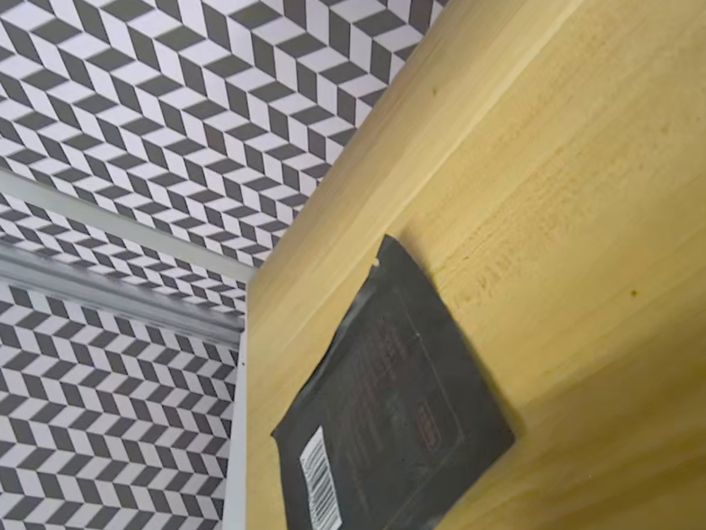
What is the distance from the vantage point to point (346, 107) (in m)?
0.48

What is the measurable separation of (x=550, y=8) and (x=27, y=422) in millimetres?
628

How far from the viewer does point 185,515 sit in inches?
25.17

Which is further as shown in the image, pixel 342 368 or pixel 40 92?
pixel 40 92

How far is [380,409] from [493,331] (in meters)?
0.04

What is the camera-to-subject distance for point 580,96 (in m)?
0.14

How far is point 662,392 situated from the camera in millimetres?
104

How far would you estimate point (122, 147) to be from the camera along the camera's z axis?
1.696ft

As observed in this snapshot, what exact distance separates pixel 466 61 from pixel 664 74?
78 mm

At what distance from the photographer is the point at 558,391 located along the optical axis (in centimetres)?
12.0

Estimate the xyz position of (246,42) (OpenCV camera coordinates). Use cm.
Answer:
(-7.9, -15.1, 43.1)

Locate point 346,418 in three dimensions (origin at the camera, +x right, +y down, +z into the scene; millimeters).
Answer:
(-2, 46, 175)

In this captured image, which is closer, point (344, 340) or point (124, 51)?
point (344, 340)

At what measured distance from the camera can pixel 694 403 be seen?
9.9cm

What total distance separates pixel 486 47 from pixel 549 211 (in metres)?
0.07

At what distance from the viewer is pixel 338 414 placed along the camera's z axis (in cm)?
17.9

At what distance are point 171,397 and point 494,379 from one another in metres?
0.63

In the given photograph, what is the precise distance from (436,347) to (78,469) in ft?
1.91

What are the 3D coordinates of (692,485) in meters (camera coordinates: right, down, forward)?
(0.057, 0.035, 0.095)

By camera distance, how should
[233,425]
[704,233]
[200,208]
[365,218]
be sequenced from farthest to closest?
1. [233,425]
2. [200,208]
3. [365,218]
4. [704,233]

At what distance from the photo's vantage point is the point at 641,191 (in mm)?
117

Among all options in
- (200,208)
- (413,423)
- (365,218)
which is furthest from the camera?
(200,208)

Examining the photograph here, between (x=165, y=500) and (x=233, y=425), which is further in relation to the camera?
(x=233, y=425)
